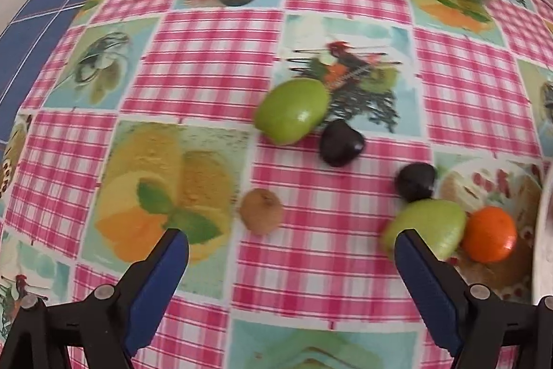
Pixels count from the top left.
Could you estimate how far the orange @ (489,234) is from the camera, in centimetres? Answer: The camera is 14.0 cm from the orange @ (489,234).
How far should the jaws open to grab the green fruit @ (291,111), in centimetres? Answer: I'd say 3.7 cm.
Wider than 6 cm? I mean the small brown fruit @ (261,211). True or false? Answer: false
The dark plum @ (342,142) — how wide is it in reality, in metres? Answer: That'd be about 0.027 m.
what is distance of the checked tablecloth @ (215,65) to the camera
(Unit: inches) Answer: It's about 9.0 in away.
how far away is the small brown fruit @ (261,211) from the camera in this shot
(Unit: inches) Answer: Somewhere near 6.2 in.
